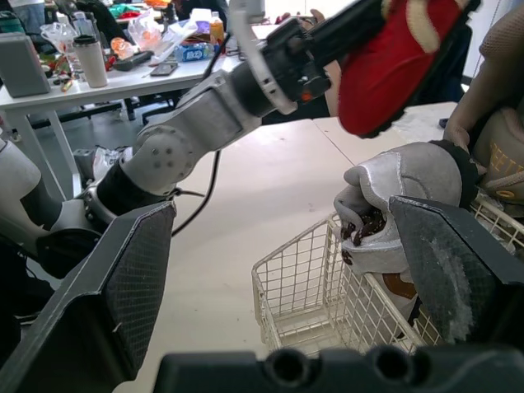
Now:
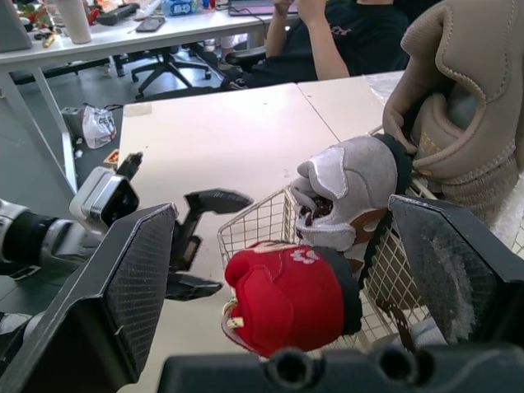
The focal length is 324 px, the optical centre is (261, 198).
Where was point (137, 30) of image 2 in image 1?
[151, 74]
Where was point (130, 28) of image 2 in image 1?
[145, 73]
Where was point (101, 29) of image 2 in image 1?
[117, 74]
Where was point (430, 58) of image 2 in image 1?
[509, 64]
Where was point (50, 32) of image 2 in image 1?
[69, 78]
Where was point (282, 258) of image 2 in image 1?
moved
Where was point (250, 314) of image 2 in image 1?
hidden
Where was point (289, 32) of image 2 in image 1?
hidden
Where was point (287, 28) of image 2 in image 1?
hidden
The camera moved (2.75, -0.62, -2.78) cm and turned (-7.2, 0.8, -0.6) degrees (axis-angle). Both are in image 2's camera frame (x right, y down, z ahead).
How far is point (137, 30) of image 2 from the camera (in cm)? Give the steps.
In image 1: (151, 74)
Lens distortion: small
Corrected for the turn = (151, 74) rotated by (7.2, -0.8, 0.6) degrees = (141, 23)
Disparity in y = 23 - 30 = -7 px, too small to triangulate
Estimated depth: about 116.7 cm
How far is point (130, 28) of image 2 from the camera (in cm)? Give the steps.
In image 1: (145, 73)
Lens distortion: small
Corrected for the turn = (145, 73) rotated by (7.2, -0.8, 0.6) degrees = (134, 21)
Disparity in y = 21 - 28 = -7 px, too small to triangulate
Estimated depth: about 119.7 cm
